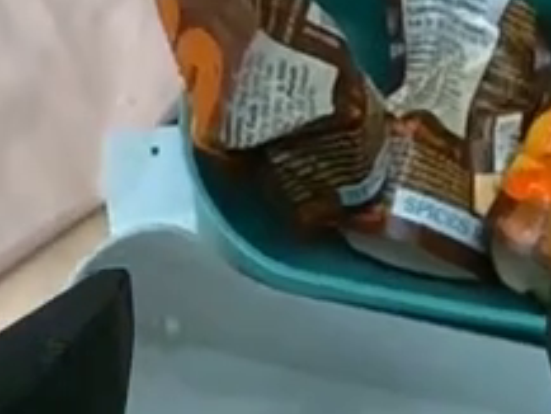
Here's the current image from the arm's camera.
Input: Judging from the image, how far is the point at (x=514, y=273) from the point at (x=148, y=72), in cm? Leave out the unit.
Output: 13.9
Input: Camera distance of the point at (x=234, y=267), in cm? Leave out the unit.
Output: 20.5
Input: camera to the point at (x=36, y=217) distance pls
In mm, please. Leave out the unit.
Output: 264
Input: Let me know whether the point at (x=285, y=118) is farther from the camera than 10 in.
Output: nope
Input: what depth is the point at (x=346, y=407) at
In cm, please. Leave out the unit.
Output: 25.8
